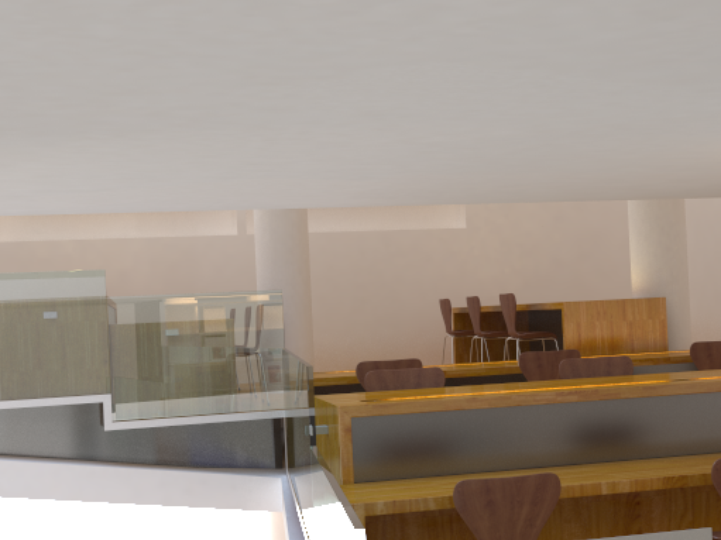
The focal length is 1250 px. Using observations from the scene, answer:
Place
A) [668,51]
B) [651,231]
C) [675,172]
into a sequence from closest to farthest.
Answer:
[668,51] < [675,172] < [651,231]

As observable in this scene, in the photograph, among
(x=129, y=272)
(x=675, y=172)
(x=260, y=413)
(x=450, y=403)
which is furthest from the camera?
(x=129, y=272)

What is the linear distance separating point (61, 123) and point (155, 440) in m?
6.65

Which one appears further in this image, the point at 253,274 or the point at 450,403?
the point at 253,274

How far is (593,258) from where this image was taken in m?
12.4

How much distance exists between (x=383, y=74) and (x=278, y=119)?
33 centimetres

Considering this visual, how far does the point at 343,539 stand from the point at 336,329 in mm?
8531

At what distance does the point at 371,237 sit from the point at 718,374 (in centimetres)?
652

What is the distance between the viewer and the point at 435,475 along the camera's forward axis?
16.6 feet

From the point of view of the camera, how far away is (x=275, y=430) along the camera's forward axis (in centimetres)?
834

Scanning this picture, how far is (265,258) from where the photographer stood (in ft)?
32.7

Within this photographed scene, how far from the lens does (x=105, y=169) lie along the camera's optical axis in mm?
2207

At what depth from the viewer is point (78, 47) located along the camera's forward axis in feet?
4.05

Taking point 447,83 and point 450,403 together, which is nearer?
point 447,83

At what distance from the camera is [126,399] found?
7.88 meters

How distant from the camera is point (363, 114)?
170 centimetres

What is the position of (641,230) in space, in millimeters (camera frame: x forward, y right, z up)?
(9159, 2083, 295)

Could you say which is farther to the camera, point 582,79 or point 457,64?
point 582,79

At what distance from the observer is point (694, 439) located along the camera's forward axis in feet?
17.3

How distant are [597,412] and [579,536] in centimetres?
52

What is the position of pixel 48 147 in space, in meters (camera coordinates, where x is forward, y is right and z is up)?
(1.91, -0.46, 0.18)

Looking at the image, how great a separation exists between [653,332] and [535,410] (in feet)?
12.1

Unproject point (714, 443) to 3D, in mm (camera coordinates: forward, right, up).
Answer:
(5287, 1529, -751)
